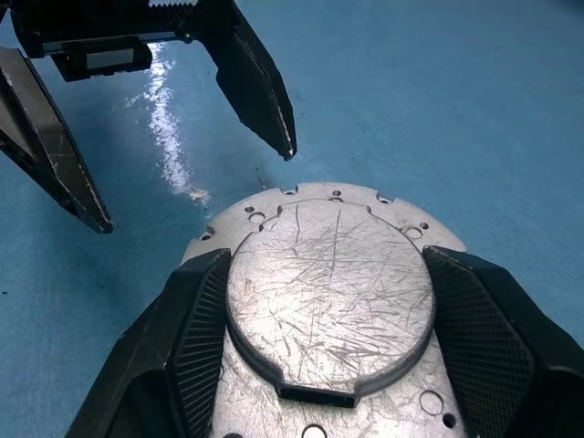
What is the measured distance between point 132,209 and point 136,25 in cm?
8.0

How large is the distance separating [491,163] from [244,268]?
0.179 meters

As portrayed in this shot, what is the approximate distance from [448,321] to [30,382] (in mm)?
132

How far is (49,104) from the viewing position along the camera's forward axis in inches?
3.94

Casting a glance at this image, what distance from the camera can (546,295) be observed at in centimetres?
15.8

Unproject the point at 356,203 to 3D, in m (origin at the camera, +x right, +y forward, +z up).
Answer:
(0.023, 0.124, 0.005)

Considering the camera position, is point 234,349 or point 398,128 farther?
point 398,128

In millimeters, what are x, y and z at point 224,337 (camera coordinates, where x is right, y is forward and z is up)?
(-16, 89, -29)

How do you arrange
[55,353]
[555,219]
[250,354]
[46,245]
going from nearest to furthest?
1. [250,354]
2. [55,353]
3. [46,245]
4. [555,219]

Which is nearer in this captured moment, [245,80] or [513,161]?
[245,80]

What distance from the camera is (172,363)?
62 millimetres

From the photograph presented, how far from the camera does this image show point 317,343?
8.3cm

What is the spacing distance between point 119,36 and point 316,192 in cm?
9.2

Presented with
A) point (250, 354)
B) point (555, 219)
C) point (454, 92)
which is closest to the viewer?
point (250, 354)

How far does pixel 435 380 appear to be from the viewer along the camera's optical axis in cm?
8.2

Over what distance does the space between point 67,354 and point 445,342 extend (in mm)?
124

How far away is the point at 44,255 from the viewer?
0.151 m

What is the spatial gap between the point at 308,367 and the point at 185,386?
2.7 centimetres

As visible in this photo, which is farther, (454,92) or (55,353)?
(454,92)

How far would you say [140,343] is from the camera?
64 mm

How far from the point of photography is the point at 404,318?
0.289 ft

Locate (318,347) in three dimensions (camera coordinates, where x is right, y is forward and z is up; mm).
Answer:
(7, 83, -29)

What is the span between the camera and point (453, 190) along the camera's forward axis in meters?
0.194
